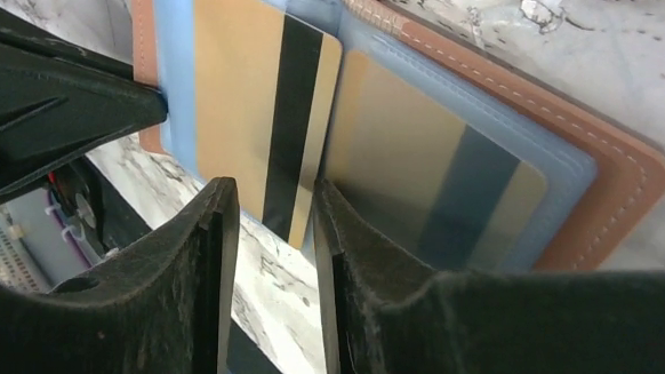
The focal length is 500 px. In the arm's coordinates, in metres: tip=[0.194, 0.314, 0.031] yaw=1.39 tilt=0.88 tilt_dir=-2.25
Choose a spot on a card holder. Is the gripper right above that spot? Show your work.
Card holder: at (603, 181)
Spot straight below the gripper: (301, 175)
Gap right in the picture ≈ 0.077 m
Gap up in the picture ≈ 0.033 m
Picture right, in the arm's axes = (cos(yaw), sin(yaw)) = (cos(1.39), sin(1.39)) = (0.180, 0.984)
Picture up, in the arm's axes = (-sin(yaw), cos(yaw)) = (-0.984, 0.180)
Move = gap right × picture right + gap up × picture up = 0.077 × (0.180, 0.984) + 0.033 × (-0.984, 0.180) = (-0.019, 0.082) m
New position = tip + move = (0.194, 0.314) + (-0.019, 0.082) = (0.175, 0.396) m
Length of the move = √((-0.019)² + 0.082²) = 0.084 m
Lined up (within 0.02 m)? 0.084 ≥ 0.02, so no
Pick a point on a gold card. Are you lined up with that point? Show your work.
Gold card: at (262, 124)
Spot straight below the gripper: (301, 175)
Gap right in the picture ≈ -0.015 m
Gap up in the picture ≈ 0.014 m
Picture right, in the arm's axes = (cos(yaw), sin(yaw)) = (cos(1.39), sin(1.39)) = (0.180, 0.984)
Picture up, in the arm's axes = (-sin(yaw), cos(yaw)) = (-0.984, 0.180)
Move = gap right × picture right + gap up × picture up = -0.015 × (0.180, 0.984) + 0.014 × (-0.984, 0.180) = (-0.016, -0.012) m
New position = tip + move = (0.194, 0.314) + (-0.016, -0.012) = (0.178, 0.302) m
Length of the move = √((-0.016)² + (-0.012)²) = 0.02000 m
Lined up (within 0.02 m)? 0.02000 ≥ 0.02, so no
